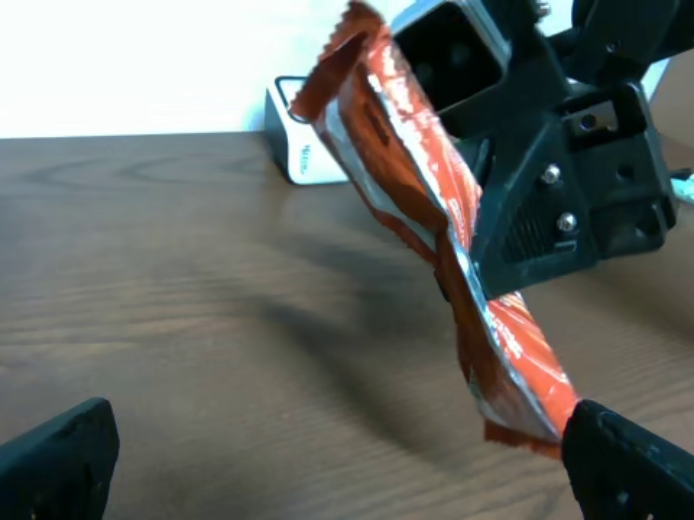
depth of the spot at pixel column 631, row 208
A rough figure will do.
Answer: 7 in
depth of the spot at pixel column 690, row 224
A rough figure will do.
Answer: 24 in
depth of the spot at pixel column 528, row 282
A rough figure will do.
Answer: 7 in
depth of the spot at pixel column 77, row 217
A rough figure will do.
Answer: 16 in
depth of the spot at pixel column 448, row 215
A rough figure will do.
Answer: 6 in
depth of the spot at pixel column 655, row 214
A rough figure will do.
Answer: 7 in
